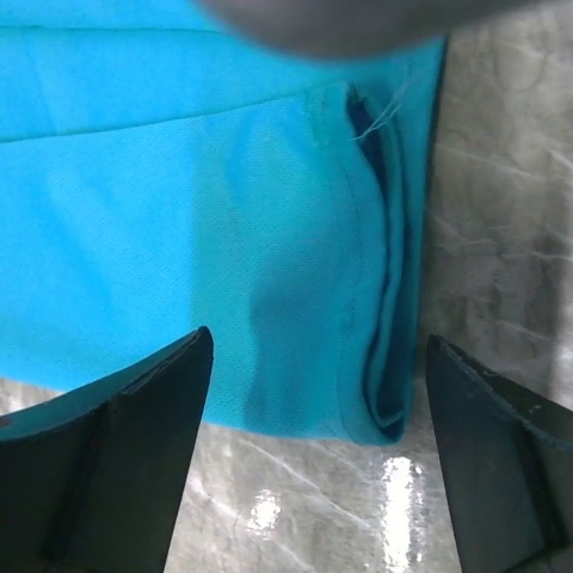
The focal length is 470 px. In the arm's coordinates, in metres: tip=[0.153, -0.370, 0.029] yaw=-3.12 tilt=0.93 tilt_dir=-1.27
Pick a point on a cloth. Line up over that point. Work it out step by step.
Cloth: at (166, 178)
Going straight down, the gripper lands at: (325, 342)
Gap right in the image ≈ -0.068 m
Gap up in the image ≈ 0.059 m
Image right, in the arm's axes = (cos(yaw), sin(yaw)) = (cos(-3.12), sin(-3.12)) = (-1.000, -0.022)
Image up, in the arm's axes = (-sin(yaw), cos(yaw)) = (0.022, -1.000)
Move = gap right × image right + gap up × image up = -0.068 × (-1.000, -0.022) + 0.059 × (0.022, -1.000) = (0.069, -0.058) m
New position = tip + move = (0.153, -0.370) + (0.069, -0.058) = (0.222, -0.428) m
Distance to move = √(0.069² + (-0.058)²) = 0.090 m
Already lined up (within 0.02 m)? 0.090 ≥ 0.02, so no
